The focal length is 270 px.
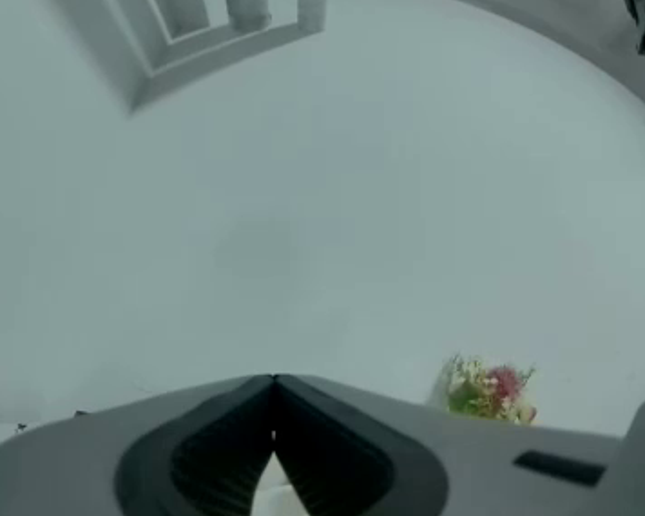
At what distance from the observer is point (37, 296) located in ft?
1.26

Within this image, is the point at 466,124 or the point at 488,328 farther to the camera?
the point at 466,124

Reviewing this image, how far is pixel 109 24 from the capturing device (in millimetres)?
402

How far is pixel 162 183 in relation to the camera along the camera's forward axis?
0.55 meters

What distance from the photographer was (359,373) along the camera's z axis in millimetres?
519

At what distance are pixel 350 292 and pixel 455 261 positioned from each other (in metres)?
0.25

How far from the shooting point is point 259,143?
0.61 meters

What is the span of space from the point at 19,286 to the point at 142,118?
52.8cm

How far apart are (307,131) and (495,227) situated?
0.52m

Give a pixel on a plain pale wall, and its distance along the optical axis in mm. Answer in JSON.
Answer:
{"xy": [231, 198], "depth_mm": 566}

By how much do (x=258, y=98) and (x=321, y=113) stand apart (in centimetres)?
17.3

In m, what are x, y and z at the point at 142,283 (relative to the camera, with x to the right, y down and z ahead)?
(-0.378, 0.058, 0.499)

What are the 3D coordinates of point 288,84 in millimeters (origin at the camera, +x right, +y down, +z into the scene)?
(-77, -474, 661)

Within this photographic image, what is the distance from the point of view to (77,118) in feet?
1.34

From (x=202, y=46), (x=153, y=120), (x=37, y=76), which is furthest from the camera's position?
(x=202, y=46)

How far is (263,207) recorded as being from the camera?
571mm

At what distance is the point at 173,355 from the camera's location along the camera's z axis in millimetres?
478

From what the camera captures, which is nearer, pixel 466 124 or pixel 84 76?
pixel 84 76
